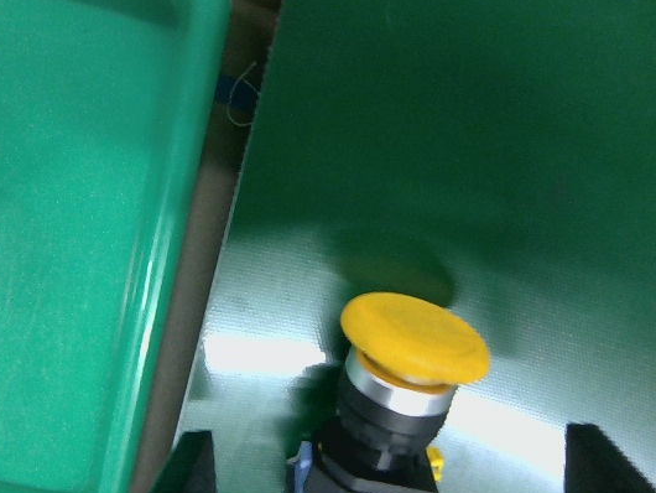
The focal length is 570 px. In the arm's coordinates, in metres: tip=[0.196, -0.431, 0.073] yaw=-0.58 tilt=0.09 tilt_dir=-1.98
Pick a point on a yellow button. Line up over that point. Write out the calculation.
Yellow button: pixel (405, 332)
Where the gripper would land: (385, 444)
Error right in the image ≈ 0.005 m
Error up in the image ≈ 0.037 m
Image right, in the arm's axes = (cos(yaw), sin(yaw)) = (cos(-0.58), sin(-0.58)) = (0.836, -0.548)
Image up, in the arm's axes = (-sin(yaw), cos(yaw)) = (0.548, 0.836)
Move = error right · image right + error up · image up = 0.005 · (0.836, -0.548) + 0.037 · (0.548, 0.836) = (0.024, 0.028) m
New position = tip + move = (0.196, -0.431) + (0.024, 0.028) = (0.220, -0.403) m
Length of the move = √(0.024² + 0.028²) = 0.037 m
Lined up before moving (within 0.02 m)? 0.037 ≥ 0.02, so no
